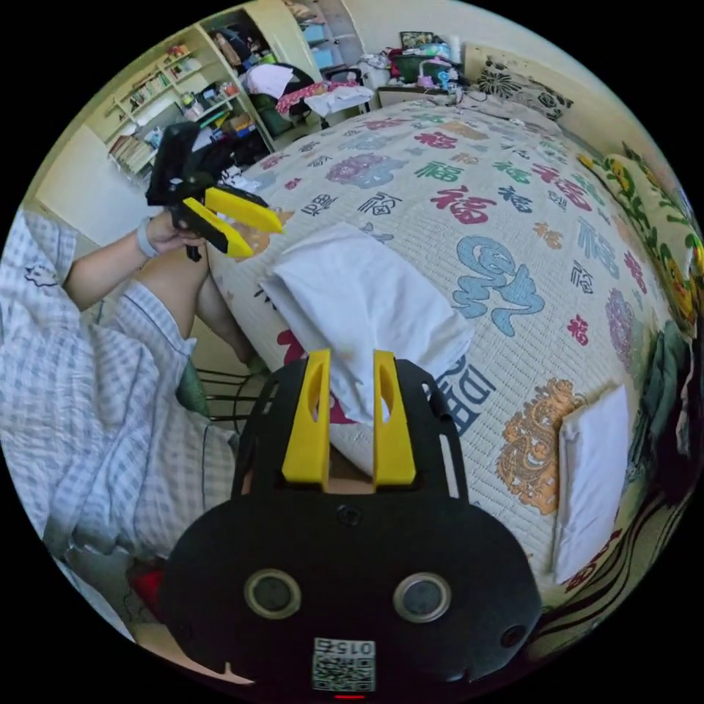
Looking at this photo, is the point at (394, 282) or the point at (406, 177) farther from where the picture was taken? The point at (406, 177), by depth.
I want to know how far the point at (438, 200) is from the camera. Roughly 37.4 cm.
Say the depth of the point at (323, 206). I'd say 45.5 cm.
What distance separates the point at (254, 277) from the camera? 44.1 cm.
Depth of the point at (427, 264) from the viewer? About 33.7 cm.
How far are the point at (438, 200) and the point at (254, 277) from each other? approx 47.3 cm
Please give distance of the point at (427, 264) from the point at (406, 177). The distance is about 33.7 cm.
